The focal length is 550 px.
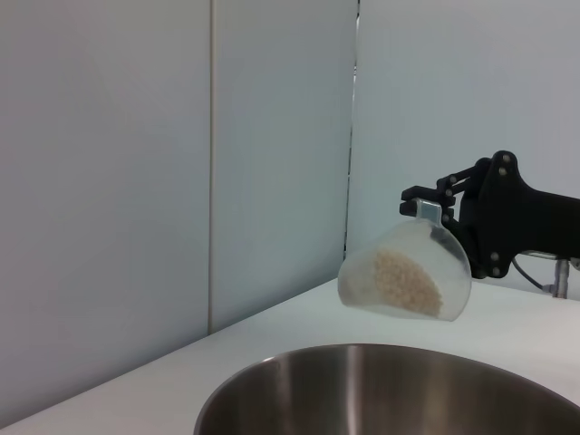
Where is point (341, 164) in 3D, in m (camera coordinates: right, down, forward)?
(0.096, -0.092, 0.918)

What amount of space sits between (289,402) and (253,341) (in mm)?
265

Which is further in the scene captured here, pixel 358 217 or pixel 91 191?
pixel 358 217

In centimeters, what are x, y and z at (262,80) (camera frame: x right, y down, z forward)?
(-2.6, -17.2, 68.0)

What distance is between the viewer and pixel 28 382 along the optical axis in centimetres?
46.0

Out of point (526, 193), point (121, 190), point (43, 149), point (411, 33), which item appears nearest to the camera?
point (526, 193)

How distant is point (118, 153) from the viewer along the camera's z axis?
503mm

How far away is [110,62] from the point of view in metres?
0.483

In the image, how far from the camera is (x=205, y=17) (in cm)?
57.9

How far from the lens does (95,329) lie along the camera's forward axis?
51.0 cm

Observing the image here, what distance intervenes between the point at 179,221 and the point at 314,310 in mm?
234

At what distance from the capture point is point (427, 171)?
88.5 centimetres

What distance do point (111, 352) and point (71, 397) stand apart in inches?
2.06

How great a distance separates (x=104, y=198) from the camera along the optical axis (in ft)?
1.631

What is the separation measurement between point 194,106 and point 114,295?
8.26 inches

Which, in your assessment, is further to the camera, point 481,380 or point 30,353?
point 30,353

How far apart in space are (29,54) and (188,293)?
295 millimetres

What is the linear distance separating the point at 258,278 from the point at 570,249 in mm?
417

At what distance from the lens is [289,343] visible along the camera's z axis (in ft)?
2.015

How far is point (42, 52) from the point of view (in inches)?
16.87

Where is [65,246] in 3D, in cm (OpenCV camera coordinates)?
(-18.4, 2.2, 47.0)

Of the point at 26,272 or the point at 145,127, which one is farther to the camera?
the point at 145,127

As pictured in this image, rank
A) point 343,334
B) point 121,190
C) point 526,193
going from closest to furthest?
1. point 526,193
2. point 121,190
3. point 343,334
